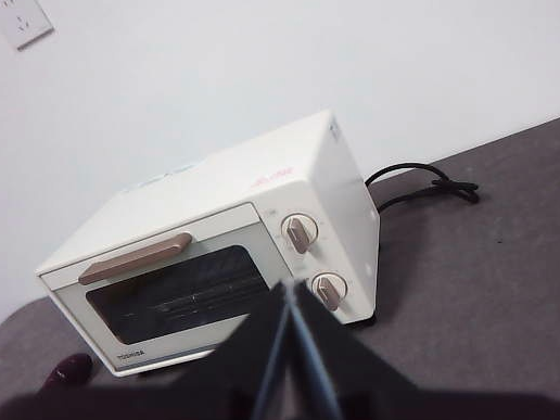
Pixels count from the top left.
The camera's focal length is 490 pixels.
What's the straight distance from point (x=342, y=35) over to the oven at (x=226, y=258)?
A) 807 mm B) 439 mm C) 238 mm
B

Point (x=345, y=238) and point (x=470, y=203): distance?
A) 77 mm B) 143 mm C) 268 mm D) 501 mm
C

Is the oven at (x=226, y=258) out past 400 mm from the camera?
A) Yes B) No
A

Need depth of point (x=404, y=180) from the camera.
A) 835 mm B) 458 mm
A

Point (x=81, y=183) closer than point (x=467, y=373)?
A) No B) Yes
A

What distance separates point (x=345, y=238) from the camera?
A) 507 mm B) 256 mm
A

Let me know the depth of point (x=435, y=58).
A) 768 mm B) 87 mm C) 372 mm D) 180 mm
A

